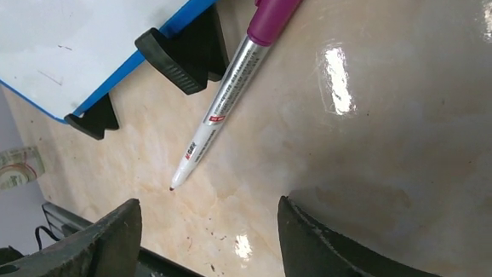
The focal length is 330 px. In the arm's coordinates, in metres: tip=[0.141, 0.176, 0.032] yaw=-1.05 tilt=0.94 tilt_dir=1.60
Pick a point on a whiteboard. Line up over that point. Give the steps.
Whiteboard: at (50, 21)
Where the gripper would land: (251, 185)
Error right in the picture ≈ -0.091 m
Error up in the picture ≈ 0.070 m
Picture right, in the arm's axes = (cos(yaw), sin(yaw)) = (cos(-1.05), sin(-1.05)) = (0.498, -0.867)
Picture up, in the arm's axes = (-sin(yaw), cos(yaw)) = (0.867, 0.498)
Move = error right · picture right + error up · picture up = -0.091 · (0.498, -0.867) + 0.070 · (0.867, 0.498) = (0.015, 0.114) m
New position = tip + move = (0.141, 0.176) + (0.015, 0.114) = (0.156, 0.290) m
Distance to move = √(0.015² + 0.114²) = 0.115 m
Lined up before moving (within 0.02 m)? 0.115 ≥ 0.02, so no
